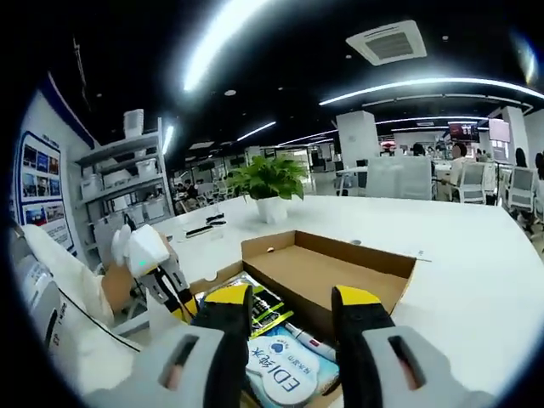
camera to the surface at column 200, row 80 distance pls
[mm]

2006

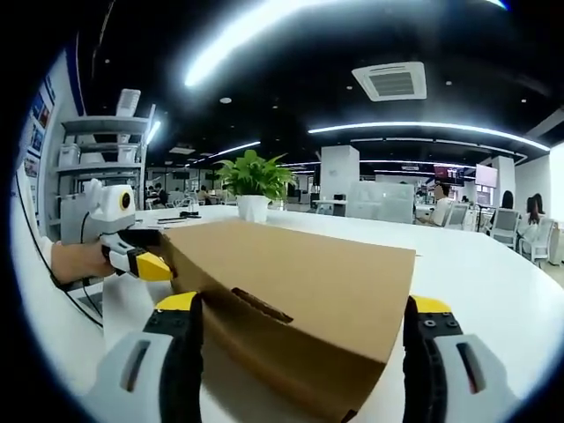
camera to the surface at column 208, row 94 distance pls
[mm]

2416

